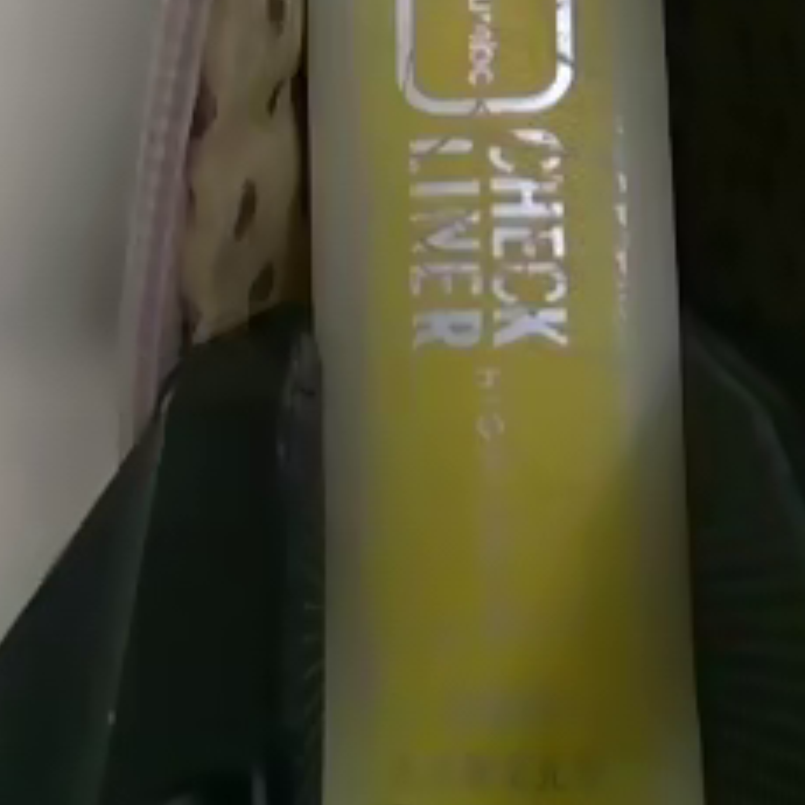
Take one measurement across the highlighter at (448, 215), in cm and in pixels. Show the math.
Actual span ~ 2.3 cm
Edges: (314, 219), (671, 210)
Span in the image = sqrt((671 - 314)**2 + (219 - 210)**2) = 357 px
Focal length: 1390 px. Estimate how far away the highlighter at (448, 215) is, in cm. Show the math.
Depth = focal length * actual span / span in the image = 1390 * 2.3 / 357 = 9.0 cm
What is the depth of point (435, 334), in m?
0.087
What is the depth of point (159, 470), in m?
0.073
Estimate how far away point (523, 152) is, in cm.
8.7
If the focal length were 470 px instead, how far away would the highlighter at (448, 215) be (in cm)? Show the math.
Depth = focal length * actual span / span in the image = 470 * 2.3 / 357 = 3.0 cm
